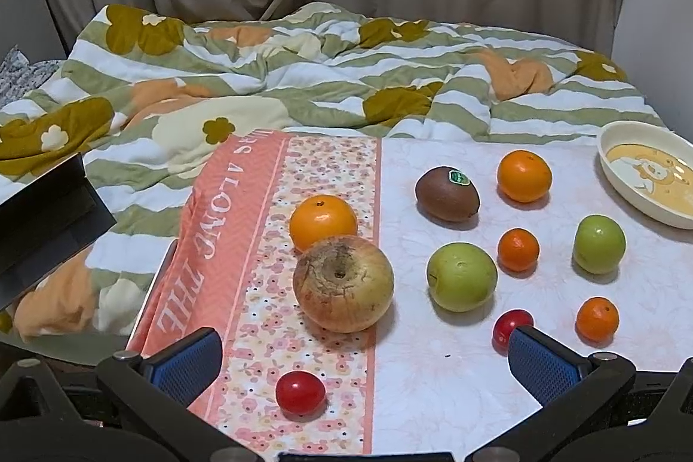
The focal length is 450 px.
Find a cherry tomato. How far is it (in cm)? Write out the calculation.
Pixel: (300, 391)
Edge pixels: (275, 386), (325, 399)
Span in the image = √((325 − 275)² + (399 − 386)²) = 52 px
Real span ≈ 3.4 cm
Distance from the camera = focal length × real span ÷ span in the image = 450 × 3.4 ÷ 52 = 29.4 cm
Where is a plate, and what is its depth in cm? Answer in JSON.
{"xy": [639, 173], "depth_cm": 48.4}
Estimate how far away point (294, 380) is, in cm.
28.1
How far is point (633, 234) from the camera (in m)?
0.414
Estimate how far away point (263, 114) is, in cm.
88.4
